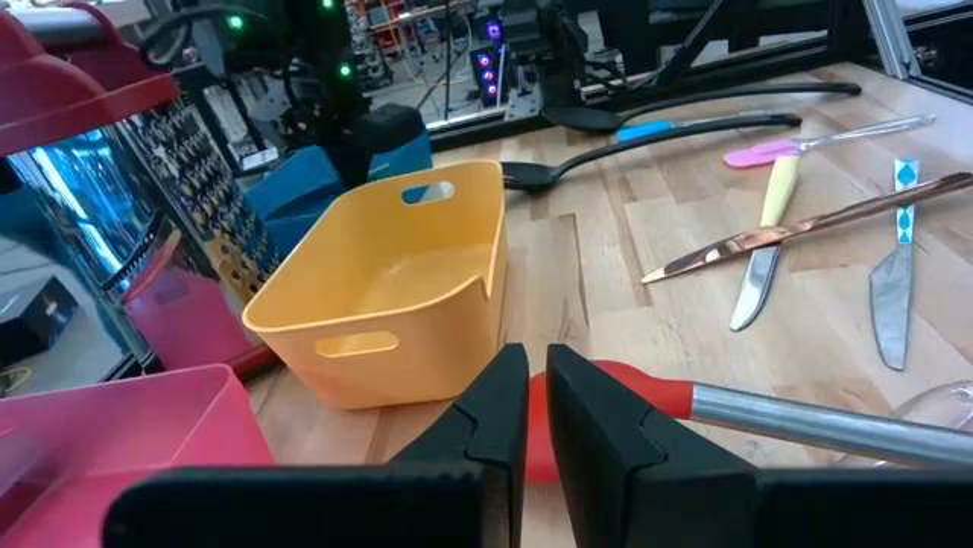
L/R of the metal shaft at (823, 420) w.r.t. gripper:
Right
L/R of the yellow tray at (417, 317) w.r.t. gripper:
Left
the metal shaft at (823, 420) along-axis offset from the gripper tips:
62mm
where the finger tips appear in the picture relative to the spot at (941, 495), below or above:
Above
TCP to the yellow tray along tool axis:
142mm
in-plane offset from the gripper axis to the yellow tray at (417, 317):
50mm left and 53mm down
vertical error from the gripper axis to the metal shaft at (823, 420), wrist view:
60mm down
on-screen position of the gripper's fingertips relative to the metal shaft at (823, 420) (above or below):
Above
